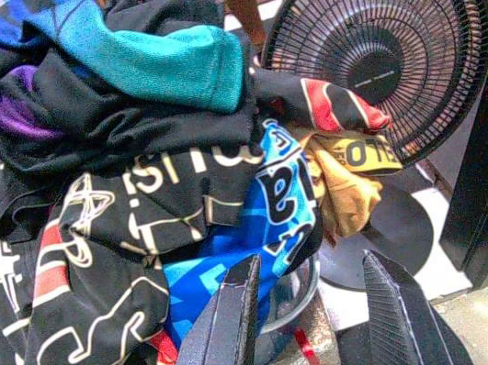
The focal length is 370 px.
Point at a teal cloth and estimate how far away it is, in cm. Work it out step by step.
Position in the image: (190, 66)
Endpoints: (44, 34), (242, 76)
Span in pixels = sqrt((242 - 44)**2 + (76 - 34)**2) = 202 px
Real span ~ 12.0 cm
Depth = focal length * real span / span in pixels = 370 * 12.0 / 202 = 22.0 cm
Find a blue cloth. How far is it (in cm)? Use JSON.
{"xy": [278, 217], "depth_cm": 27.5}
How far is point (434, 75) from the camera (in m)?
0.56
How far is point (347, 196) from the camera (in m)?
0.34
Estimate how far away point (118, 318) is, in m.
0.24
